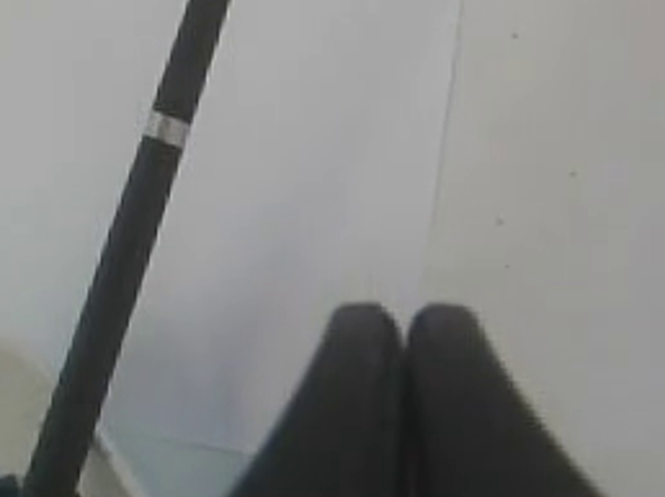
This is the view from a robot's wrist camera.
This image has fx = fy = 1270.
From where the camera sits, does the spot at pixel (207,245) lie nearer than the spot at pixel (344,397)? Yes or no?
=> No.
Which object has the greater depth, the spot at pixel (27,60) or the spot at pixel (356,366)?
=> The spot at pixel (27,60).
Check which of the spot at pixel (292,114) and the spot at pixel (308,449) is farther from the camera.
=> The spot at pixel (292,114).
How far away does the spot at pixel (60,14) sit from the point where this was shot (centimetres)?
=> 35.8 cm.
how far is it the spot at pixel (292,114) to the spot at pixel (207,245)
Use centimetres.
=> 3.9 cm.
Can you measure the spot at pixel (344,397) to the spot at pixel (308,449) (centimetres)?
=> 0.8 cm.
